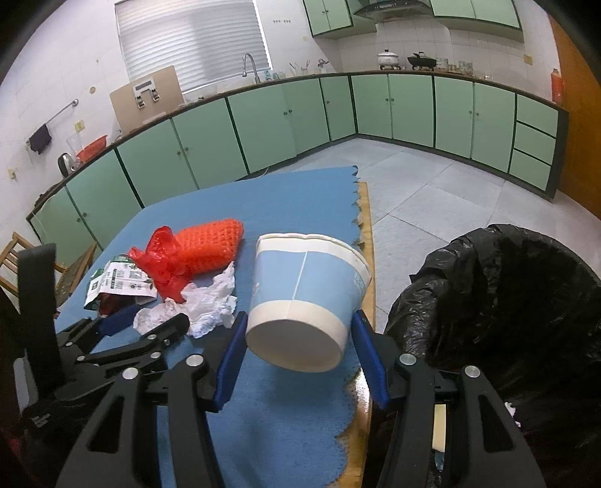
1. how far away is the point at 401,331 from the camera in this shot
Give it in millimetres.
147 mm.
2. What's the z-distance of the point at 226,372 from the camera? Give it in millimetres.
77 mm.
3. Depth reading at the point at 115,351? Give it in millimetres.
106 mm.
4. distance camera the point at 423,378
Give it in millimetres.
63 mm.
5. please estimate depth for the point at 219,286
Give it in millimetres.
215 mm.
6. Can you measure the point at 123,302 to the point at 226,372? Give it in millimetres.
272 mm.
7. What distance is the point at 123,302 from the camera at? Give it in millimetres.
244 mm.
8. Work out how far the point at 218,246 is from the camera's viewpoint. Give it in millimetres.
241 mm.
